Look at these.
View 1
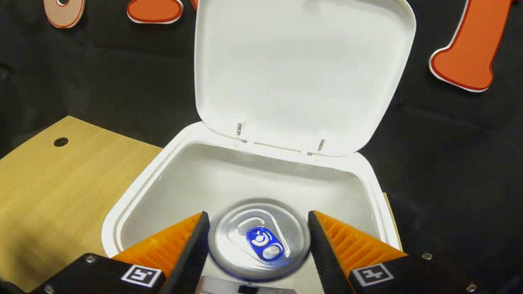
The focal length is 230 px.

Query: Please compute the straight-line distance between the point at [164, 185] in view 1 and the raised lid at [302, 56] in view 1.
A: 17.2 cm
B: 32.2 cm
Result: A
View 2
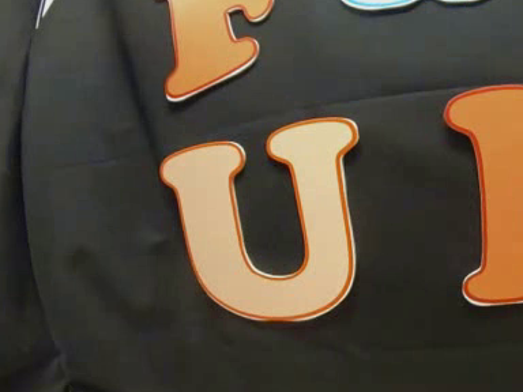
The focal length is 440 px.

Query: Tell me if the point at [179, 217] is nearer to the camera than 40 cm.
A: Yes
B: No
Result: B
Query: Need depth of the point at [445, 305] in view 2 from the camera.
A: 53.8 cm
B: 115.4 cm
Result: A
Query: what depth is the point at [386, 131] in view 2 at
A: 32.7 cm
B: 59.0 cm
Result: B
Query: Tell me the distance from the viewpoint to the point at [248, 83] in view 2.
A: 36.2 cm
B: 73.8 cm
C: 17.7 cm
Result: B
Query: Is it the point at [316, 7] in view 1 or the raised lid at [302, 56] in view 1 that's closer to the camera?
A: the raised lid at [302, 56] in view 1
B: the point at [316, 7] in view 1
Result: B
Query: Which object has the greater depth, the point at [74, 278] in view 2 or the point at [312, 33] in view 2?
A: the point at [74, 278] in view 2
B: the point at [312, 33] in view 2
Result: A
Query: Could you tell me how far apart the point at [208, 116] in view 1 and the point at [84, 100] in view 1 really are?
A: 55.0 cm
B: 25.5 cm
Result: A
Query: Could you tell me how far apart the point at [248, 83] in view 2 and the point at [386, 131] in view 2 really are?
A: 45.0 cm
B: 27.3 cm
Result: B
